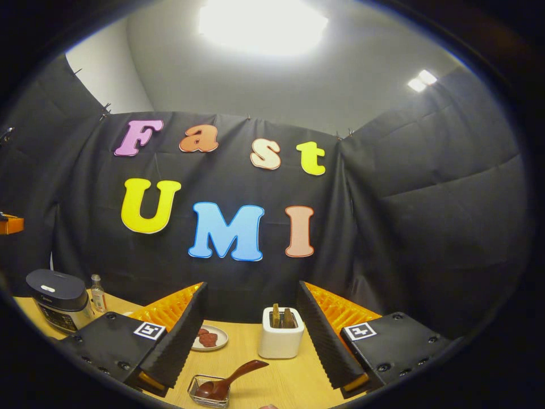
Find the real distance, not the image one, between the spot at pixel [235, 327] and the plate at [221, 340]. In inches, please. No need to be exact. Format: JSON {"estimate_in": 6}
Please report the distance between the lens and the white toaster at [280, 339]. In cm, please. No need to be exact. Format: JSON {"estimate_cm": 36}
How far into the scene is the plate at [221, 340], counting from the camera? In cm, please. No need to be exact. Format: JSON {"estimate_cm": 45}
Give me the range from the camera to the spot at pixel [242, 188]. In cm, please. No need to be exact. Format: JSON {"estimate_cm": 96}
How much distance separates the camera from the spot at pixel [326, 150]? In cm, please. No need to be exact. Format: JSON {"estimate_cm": 125}
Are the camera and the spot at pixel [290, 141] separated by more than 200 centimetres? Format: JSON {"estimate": false}
